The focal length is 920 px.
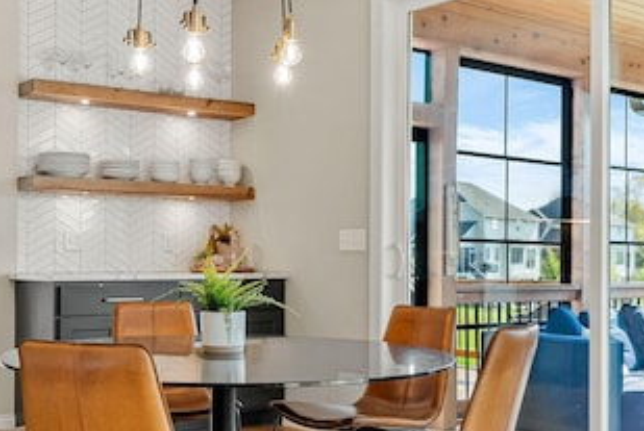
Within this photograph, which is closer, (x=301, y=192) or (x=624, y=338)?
(x=624, y=338)

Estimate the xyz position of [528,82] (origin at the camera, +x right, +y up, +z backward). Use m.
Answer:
(0.95, 0.61, -4.41)

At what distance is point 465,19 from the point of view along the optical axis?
15.6 feet

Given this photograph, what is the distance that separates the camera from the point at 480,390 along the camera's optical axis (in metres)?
2.27

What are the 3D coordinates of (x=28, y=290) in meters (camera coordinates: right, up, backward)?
(-1.62, -0.41, -4.96)

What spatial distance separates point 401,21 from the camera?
5.06 meters

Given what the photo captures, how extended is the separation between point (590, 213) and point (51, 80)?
309 centimetres

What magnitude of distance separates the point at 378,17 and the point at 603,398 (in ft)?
7.60

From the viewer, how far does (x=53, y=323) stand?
476 cm

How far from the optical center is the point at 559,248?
422cm

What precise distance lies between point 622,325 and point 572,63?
1173mm

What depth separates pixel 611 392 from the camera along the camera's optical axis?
3.95 metres

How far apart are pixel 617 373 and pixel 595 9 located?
1552mm

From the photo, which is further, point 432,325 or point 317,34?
point 317,34

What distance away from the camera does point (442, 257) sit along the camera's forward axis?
479cm

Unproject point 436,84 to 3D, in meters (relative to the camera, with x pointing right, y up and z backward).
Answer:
(0.59, 0.67, -4.88)

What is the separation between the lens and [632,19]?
13.1ft

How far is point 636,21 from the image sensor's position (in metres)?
3.99

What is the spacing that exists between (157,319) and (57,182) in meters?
1.82

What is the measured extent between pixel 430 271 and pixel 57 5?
2.67m

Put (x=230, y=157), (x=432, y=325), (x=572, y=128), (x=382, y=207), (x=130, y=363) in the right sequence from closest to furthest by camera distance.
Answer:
(x=130, y=363)
(x=432, y=325)
(x=572, y=128)
(x=382, y=207)
(x=230, y=157)

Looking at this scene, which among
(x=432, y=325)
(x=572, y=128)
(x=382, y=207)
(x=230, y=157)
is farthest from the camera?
(x=230, y=157)
